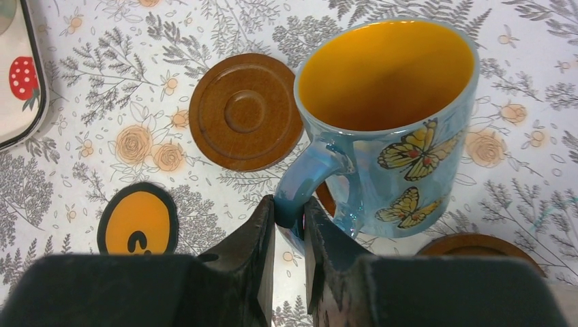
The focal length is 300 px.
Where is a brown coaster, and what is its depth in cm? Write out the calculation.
Location: (245, 125)
Edges: (234, 56), (253, 170)
Apparent size = √((253 - 234)² + (170 - 56)²) = 116 px
True size ≈ 10.8 cm
Distance from the camera = focal length × true size / apparent size = 300 × 10.8 / 116 = 27.9 cm
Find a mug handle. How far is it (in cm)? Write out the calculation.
Location: (322, 161)
Edges: (279, 225), (336, 146)
Apparent size = √((336 - 279)² + (225 - 146)²) = 97 px
True size ≈ 4.3 cm
Distance from the camera = focal length × true size / apparent size = 300 × 4.3 / 97 = 13.3 cm
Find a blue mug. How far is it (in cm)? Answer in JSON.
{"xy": [386, 82], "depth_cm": 18.0}
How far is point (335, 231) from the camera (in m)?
0.10
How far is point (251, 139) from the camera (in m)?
0.27
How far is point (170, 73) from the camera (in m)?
0.29
